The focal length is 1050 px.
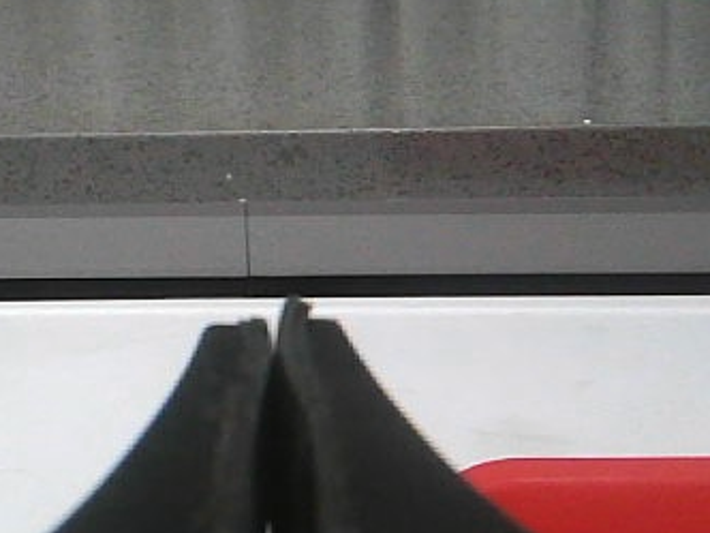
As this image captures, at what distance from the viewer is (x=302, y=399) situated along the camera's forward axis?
0.102 metres

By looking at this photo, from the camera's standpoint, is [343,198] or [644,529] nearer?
[644,529]

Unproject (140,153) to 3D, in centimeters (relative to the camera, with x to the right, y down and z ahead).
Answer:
(-11.1, -5.8, 53.5)

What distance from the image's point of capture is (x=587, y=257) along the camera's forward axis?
1.888 ft

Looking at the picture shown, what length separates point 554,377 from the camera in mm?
508

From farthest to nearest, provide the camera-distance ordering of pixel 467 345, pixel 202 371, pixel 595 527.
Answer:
1. pixel 467 345
2. pixel 595 527
3. pixel 202 371

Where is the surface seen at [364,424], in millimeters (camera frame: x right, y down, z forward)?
(1, 14, 96)

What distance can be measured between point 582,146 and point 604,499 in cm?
20.6

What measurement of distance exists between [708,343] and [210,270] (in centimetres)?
25.5

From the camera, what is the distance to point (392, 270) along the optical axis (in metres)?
0.581

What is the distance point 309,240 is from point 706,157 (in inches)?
8.12

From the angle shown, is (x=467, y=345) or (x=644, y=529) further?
(x=467, y=345)

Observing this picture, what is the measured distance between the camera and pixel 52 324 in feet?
1.802

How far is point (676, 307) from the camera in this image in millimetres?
565

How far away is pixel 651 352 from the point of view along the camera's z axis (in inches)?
20.80

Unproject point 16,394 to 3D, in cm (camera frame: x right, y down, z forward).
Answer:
(-15.8, 6.0, 49.0)

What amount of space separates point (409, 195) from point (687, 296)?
0.155 m

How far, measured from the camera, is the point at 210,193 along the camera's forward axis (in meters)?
0.547

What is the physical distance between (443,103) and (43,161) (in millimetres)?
216

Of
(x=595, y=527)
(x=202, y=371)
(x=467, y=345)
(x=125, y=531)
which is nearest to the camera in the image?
(x=125, y=531)

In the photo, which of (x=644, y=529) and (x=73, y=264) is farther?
(x=73, y=264)

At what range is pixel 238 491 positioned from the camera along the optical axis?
0.088m
